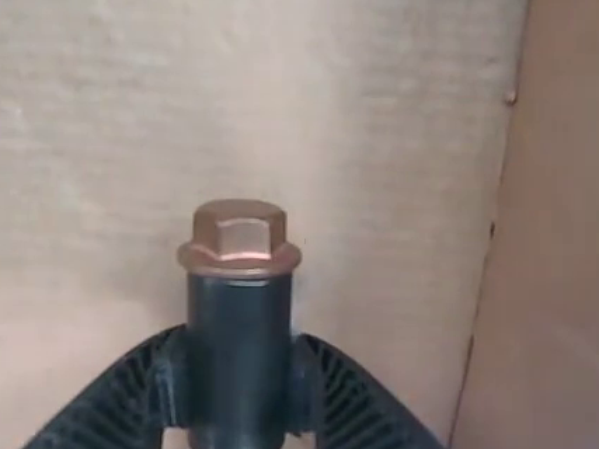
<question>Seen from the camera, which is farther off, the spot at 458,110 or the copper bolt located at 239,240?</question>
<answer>the spot at 458,110</answer>
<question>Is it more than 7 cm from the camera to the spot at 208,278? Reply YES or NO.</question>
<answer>YES</answer>
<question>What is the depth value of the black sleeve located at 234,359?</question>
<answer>roughly 11.2 cm</answer>
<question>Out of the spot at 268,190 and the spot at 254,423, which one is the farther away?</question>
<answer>the spot at 268,190</answer>
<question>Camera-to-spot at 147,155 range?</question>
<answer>roughly 13.8 cm</answer>
